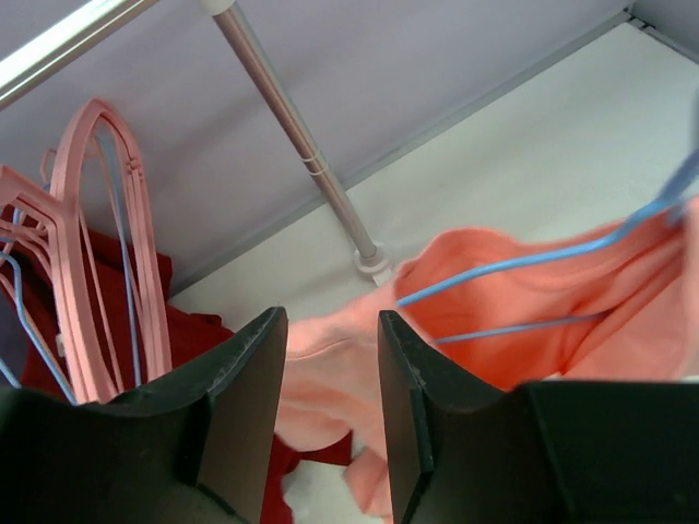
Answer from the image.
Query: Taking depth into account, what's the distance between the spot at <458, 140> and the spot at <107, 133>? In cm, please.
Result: approx 52.8 centimetres
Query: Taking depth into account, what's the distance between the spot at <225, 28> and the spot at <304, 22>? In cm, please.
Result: approx 26.9 centimetres
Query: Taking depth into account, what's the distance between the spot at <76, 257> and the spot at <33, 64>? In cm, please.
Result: approx 12.9 centimetres
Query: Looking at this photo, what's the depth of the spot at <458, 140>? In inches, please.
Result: 28.6 inches from the camera.
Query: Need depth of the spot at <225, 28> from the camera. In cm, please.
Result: 29.1 centimetres, roughly.
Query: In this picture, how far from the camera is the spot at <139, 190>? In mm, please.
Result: About 467 millimetres.
